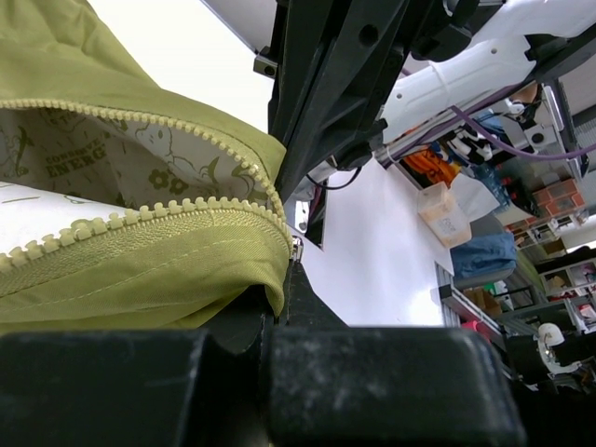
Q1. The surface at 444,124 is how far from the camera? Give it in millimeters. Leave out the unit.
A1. 802

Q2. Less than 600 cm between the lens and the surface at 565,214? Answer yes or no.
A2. yes

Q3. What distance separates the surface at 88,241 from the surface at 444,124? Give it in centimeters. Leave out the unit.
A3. 83.4

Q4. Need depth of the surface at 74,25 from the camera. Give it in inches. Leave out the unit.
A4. 11.6

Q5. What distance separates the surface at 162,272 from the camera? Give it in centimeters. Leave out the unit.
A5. 9.2

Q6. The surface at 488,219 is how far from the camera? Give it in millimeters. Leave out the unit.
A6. 1525

